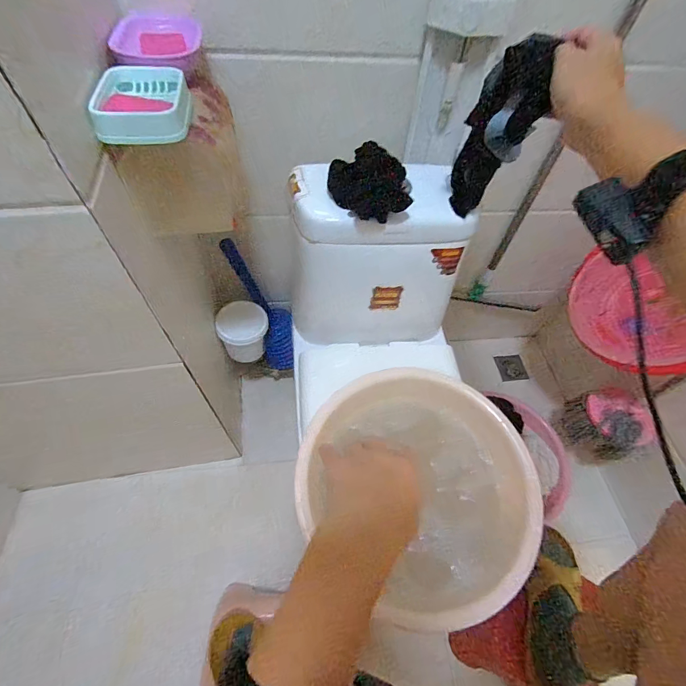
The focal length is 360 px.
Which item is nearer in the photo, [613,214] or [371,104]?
[613,214]

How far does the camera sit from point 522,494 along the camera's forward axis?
1.759 ft

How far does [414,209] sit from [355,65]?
281mm

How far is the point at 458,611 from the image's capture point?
1.579 ft

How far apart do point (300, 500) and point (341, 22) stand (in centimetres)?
75.8

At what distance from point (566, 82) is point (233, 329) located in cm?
77.6

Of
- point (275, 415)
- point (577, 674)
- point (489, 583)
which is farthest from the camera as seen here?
point (275, 415)

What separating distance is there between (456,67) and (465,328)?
0.908 m

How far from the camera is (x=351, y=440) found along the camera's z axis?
58.3cm

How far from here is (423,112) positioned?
64.3 centimetres

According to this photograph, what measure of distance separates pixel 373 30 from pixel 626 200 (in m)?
0.519

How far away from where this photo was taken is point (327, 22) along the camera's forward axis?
590mm

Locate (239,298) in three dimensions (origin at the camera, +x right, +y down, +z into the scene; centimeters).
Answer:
(-26.0, -11.2, 89.8)

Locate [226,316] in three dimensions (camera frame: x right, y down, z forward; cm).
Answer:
(-28.9, -6.7, 89.1)

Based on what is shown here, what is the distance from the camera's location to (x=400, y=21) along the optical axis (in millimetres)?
565

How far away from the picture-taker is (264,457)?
1161 millimetres

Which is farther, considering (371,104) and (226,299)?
(226,299)

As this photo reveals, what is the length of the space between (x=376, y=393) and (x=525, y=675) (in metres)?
0.712

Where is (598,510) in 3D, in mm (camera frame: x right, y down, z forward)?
(734, 482, 1026)

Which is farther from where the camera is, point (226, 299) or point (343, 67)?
point (226, 299)

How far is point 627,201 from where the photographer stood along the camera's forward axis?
0.982ft

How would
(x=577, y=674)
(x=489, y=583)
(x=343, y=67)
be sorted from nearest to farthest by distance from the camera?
(x=489, y=583), (x=343, y=67), (x=577, y=674)

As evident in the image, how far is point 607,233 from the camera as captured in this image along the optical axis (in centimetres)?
30.6
